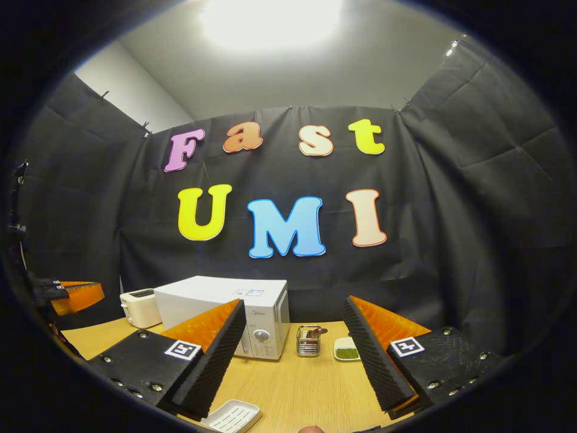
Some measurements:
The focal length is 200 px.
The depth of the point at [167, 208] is 0.933 m.
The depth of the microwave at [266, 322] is 0.437 m.
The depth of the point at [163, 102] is 1.655 m.
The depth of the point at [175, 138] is 1.039 m.
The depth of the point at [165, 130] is 1.081 m.
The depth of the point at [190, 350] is 0.062 m.
